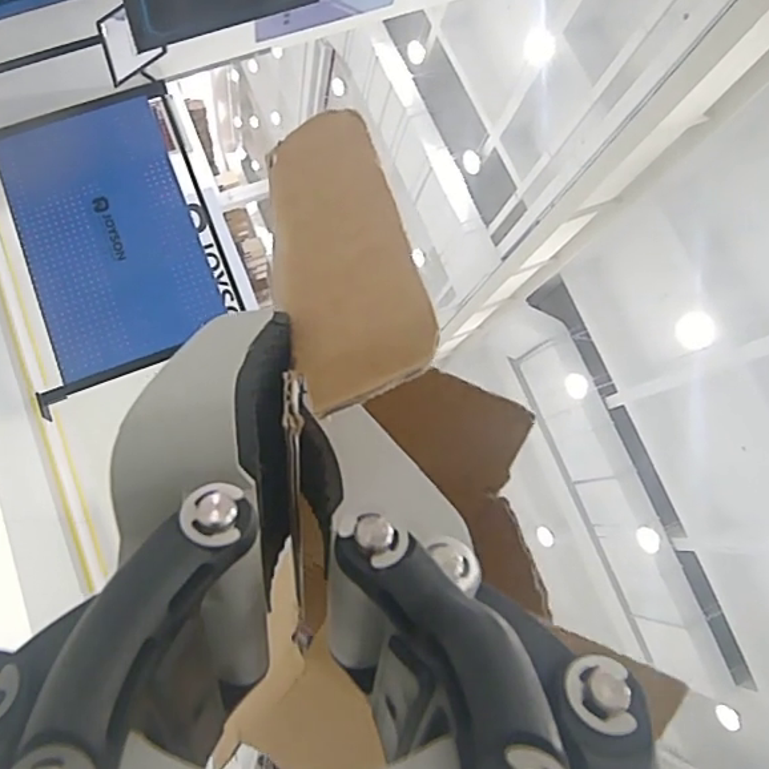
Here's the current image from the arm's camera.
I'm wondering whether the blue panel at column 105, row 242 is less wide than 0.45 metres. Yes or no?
no

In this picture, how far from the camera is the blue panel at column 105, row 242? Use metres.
Looks like 3.267 metres.

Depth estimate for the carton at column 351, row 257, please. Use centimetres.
12.2 centimetres.

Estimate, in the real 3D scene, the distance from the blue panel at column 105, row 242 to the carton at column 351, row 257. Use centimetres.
I get 335.8 centimetres.

